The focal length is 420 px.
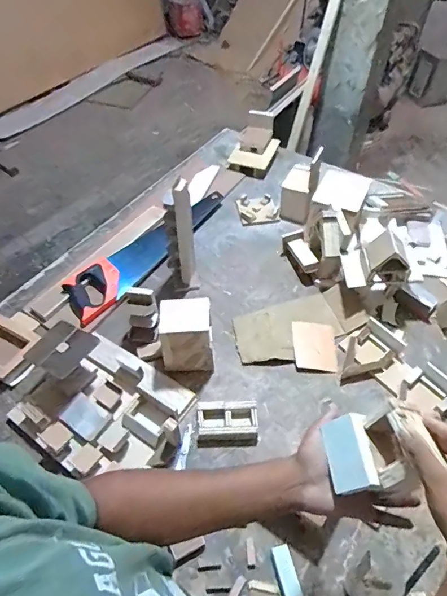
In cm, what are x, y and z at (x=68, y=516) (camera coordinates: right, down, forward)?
(-13.6, 19.1, 36.6)

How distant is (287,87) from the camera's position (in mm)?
1973

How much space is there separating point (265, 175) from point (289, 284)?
1.458ft

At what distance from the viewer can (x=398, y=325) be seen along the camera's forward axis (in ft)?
3.124

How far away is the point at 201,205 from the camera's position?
1.211 meters

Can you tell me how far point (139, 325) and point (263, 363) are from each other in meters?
0.277

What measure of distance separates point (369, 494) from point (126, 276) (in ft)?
2.410

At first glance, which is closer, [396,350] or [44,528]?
[44,528]

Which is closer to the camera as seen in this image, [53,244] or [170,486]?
[170,486]

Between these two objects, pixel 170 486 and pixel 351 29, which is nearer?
pixel 170 486

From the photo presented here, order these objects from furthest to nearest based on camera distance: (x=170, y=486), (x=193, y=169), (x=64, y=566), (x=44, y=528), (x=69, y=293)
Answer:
(x=193, y=169), (x=69, y=293), (x=170, y=486), (x=44, y=528), (x=64, y=566)

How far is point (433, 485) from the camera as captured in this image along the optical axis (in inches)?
15.45

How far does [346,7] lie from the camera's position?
1516mm

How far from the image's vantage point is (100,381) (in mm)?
859

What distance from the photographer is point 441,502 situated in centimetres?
38.1

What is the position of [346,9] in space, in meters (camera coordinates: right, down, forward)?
(0.446, -1.049, 1.521)

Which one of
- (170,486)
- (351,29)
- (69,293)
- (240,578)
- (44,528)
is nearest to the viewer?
(44,528)

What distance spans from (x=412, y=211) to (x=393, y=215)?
0.060 m

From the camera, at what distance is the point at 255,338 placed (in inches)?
35.89

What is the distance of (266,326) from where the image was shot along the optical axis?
0.923 metres

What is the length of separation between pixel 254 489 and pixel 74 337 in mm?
483

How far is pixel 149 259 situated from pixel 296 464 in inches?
26.89

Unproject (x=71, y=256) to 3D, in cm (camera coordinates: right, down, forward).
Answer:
(-40.2, -11.0, 110.6)
